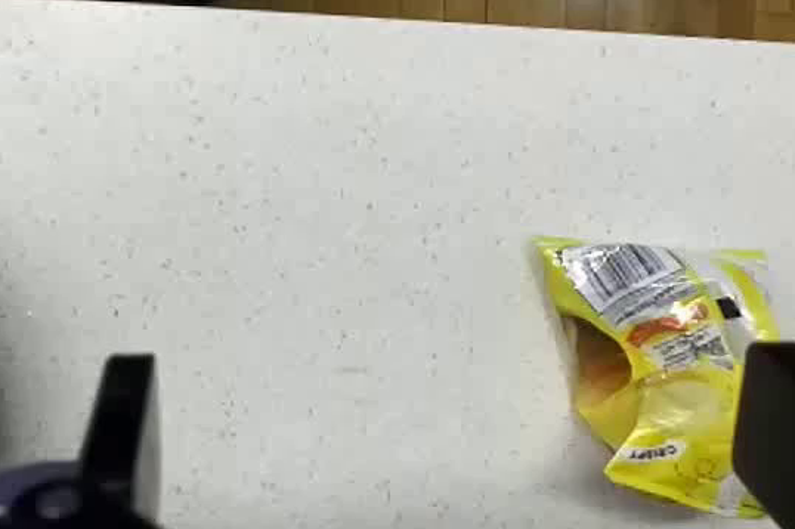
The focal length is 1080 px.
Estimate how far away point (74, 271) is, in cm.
46.5
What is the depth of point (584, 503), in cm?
52.9
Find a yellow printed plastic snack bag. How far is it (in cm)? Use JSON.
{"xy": [667, 314], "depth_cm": 48.1}
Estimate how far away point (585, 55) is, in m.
0.51
